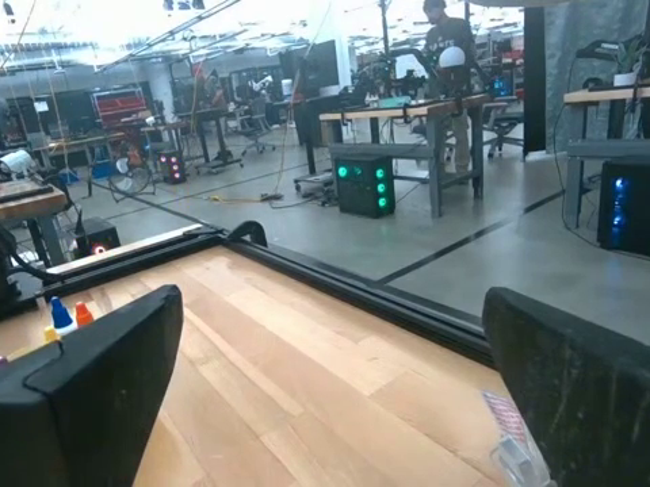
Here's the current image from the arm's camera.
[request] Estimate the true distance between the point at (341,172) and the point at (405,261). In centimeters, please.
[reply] 119.3 centimeters
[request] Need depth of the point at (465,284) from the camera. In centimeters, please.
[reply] 218.8 centimeters
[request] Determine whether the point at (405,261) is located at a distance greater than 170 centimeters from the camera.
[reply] Yes
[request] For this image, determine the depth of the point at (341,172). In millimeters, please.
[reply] 3484 millimeters
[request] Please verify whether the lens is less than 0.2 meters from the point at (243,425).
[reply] No
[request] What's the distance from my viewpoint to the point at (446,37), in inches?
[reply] 119.8 inches
